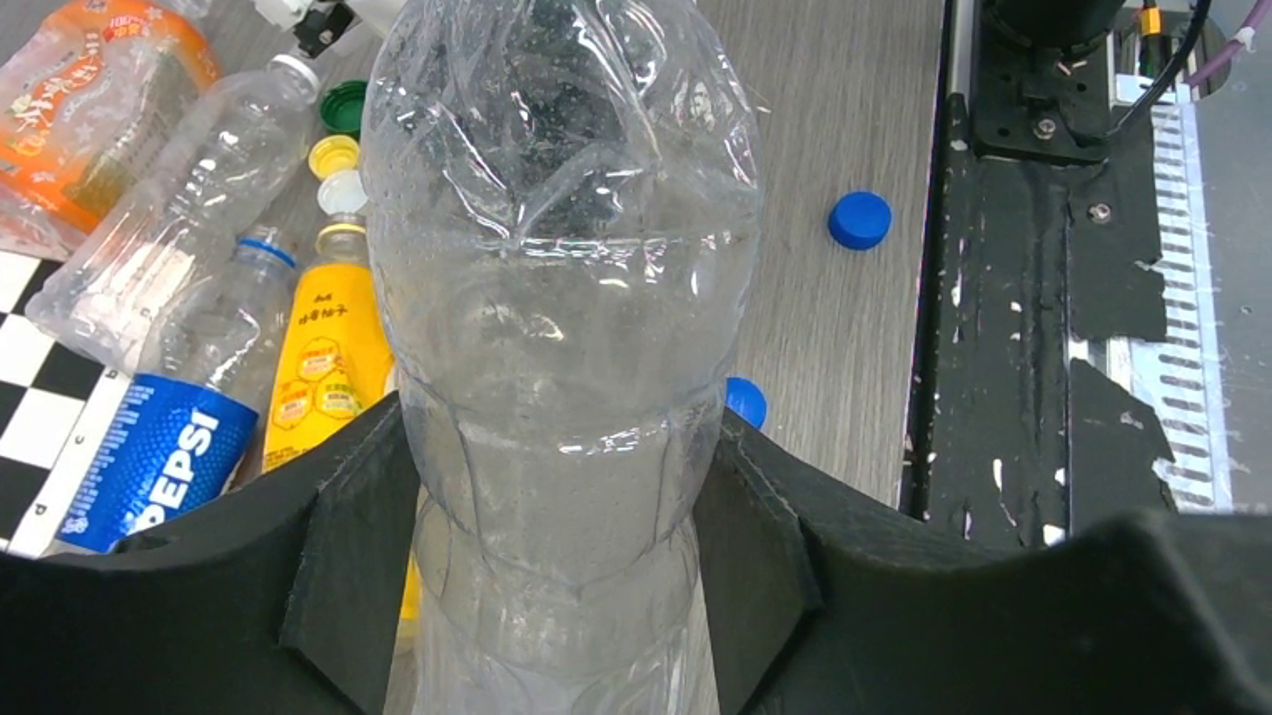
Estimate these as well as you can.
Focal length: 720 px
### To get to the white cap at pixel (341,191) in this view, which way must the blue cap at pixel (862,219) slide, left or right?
Left

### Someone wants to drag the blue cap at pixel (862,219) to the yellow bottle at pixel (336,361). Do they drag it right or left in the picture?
Left

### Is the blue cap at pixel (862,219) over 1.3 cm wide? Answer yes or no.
Yes

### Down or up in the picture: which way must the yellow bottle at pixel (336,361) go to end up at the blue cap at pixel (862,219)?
Up

